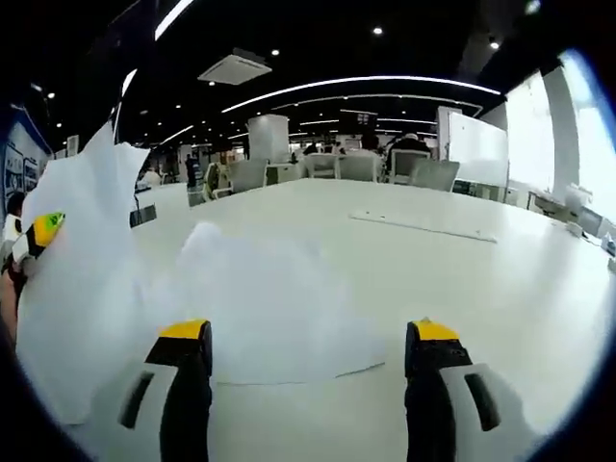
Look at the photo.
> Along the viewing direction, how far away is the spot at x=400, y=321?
13.2cm
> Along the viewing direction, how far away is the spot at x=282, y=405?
7.7cm
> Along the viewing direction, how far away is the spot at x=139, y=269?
20.0cm
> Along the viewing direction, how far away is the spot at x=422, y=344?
7.5cm
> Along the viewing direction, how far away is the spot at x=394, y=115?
471.7cm
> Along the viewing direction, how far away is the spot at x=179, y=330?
8.2cm
